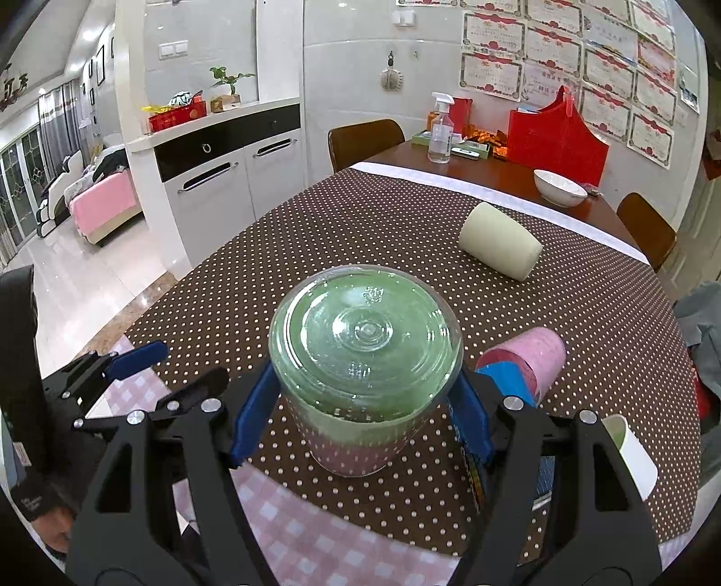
depth of the cream cup located at (x=500, y=240)
a. 47 centimetres b. 23 centimetres c. 33 centimetres
c.
From this vantage point, how far off is the pink cup located at (x=536, y=355)?
a. 26 centimetres b. 13 centimetres c. 18 centimetres
c.
please estimate depth for the tabletop located at (x=315, y=235)
a. 43 centimetres b. 29 centimetres c. 19 centimetres
a.
Tell me the distance from the viewpoint to pixel (x=563, y=285).
a. 8 centimetres b. 34 centimetres c. 16 centimetres
b.
